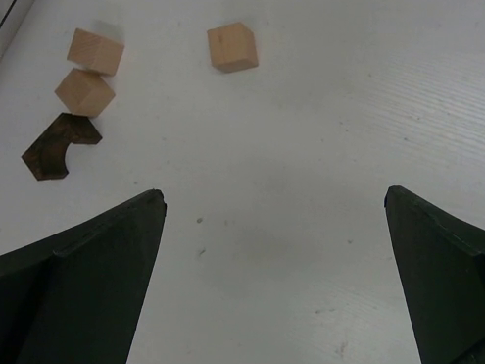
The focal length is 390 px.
<question>camera fixed. does the light tan block seen at x=95, y=52 move left or right to get centred horizontally?</question>
<answer>right</answer>
<question>To line up sideways with the tan cube seen at x=84, y=93, should the gripper move to the left or to the right?</question>
<answer>left</answer>
